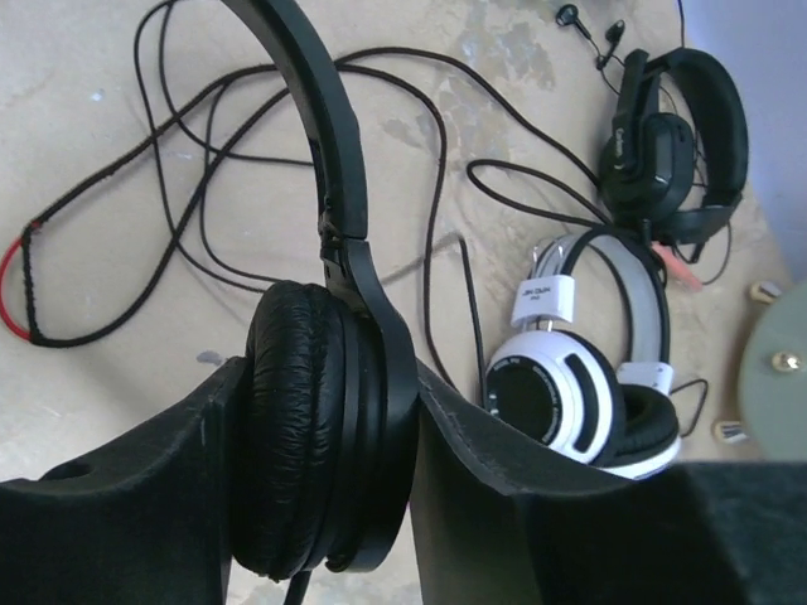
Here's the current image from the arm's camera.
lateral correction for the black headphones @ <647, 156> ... Right.
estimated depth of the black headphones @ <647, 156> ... 42cm.
